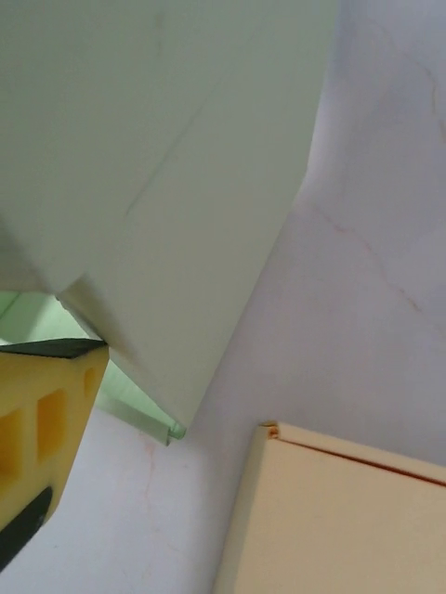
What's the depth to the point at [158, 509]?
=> About 17.0 centimeters
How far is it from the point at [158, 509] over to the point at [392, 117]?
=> About 28.5 centimeters
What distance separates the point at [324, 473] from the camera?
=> About 14.2 centimeters
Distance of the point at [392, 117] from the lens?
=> About 25.6 centimeters
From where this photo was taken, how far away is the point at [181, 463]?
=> About 17.7 centimeters
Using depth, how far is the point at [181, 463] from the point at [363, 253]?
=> About 15.6 centimeters
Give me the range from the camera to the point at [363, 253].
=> About 22.0 centimeters
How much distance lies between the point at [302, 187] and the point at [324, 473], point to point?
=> About 16.6 centimeters
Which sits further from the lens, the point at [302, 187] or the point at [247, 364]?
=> The point at [302, 187]
